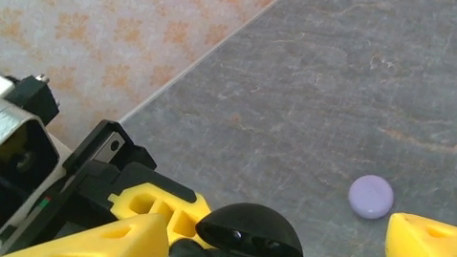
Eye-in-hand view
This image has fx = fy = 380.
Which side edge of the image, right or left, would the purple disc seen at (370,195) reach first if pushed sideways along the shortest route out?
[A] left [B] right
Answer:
B
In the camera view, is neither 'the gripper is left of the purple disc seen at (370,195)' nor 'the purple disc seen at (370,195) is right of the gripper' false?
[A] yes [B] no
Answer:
A
